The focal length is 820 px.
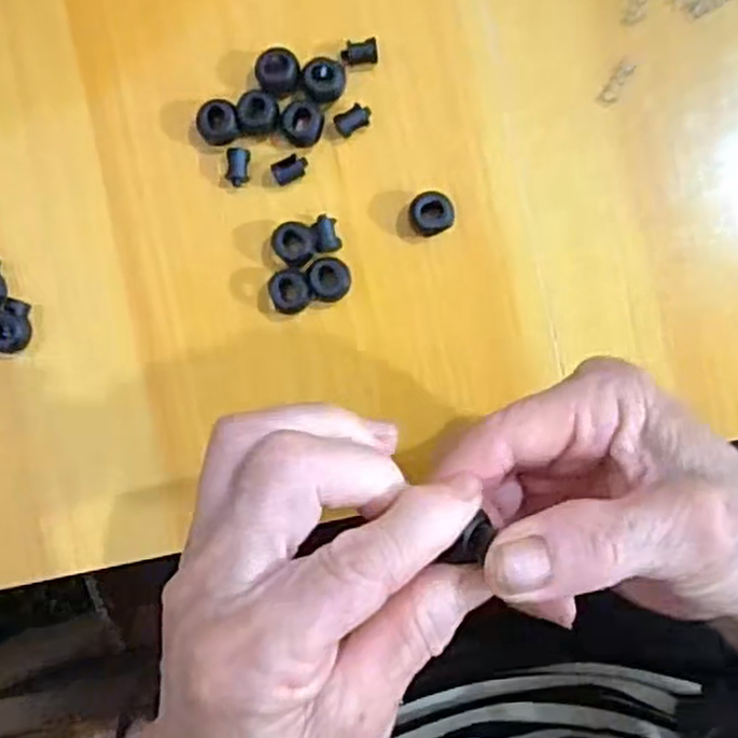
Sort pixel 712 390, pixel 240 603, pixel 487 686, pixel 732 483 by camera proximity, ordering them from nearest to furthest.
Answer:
pixel 240 603
pixel 732 483
pixel 712 390
pixel 487 686

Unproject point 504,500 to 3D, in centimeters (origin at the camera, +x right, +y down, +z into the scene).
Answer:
(4.6, 4.4, 27.3)

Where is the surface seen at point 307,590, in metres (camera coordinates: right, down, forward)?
(-0.015, 0.054, 0.195)

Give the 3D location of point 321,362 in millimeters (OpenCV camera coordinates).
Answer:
(-19, -3, 332)

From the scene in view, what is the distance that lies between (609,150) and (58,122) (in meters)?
0.226

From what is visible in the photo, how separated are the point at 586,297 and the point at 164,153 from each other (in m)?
0.183

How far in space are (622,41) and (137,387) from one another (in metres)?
0.240

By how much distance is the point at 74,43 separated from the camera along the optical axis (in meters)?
0.343

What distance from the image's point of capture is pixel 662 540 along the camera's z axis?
0.211 meters

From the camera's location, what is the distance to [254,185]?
33.5 centimetres

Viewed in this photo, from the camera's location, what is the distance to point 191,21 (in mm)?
342

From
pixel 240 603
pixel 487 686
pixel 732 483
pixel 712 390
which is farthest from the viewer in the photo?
pixel 487 686

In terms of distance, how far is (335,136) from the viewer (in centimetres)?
33.4

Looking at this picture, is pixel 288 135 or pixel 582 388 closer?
pixel 582 388

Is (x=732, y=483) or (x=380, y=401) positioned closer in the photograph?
(x=732, y=483)

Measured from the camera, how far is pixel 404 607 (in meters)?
0.218

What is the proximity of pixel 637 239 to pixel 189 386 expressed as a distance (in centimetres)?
19.1

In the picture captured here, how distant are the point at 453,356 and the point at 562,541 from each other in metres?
0.132

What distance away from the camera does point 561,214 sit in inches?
13.04

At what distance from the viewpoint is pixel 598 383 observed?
247 millimetres

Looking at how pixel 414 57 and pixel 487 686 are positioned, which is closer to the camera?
pixel 414 57

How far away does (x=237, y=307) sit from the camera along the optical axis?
0.333 m

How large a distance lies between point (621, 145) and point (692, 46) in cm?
4.7
